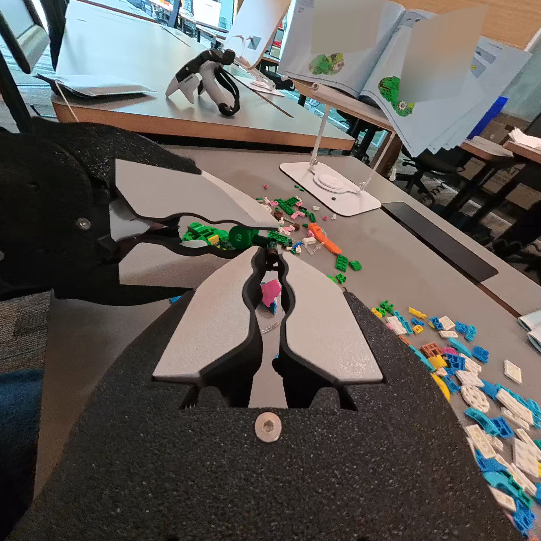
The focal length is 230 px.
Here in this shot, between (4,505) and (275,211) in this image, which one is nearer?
(4,505)

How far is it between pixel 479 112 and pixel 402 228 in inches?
8.23

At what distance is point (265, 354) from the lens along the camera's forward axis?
0.742 ft

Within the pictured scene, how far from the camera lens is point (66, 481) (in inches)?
1.76

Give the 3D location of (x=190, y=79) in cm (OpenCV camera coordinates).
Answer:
(-18.6, -44.3, 52.8)

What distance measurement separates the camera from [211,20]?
4.539 meters

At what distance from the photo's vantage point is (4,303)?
86.6 cm

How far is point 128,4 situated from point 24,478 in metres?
4.971

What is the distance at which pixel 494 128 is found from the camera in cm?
283.8

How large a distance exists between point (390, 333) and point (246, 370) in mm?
49

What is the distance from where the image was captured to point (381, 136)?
3.388 meters

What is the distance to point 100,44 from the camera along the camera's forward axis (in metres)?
0.795

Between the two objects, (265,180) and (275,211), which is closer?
(275,211)

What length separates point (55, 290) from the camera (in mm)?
124

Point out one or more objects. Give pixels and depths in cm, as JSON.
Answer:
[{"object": "open instruction booklet", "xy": [380, 58], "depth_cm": 37.2}, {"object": "green lego assembly", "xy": [243, 237], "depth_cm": 14.7}, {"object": "white stand", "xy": [330, 187], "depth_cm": 52.0}]

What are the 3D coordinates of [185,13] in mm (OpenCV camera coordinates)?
(-1753, -5328, 4698)

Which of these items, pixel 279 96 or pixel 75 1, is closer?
pixel 279 96

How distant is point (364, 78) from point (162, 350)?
52.5 cm
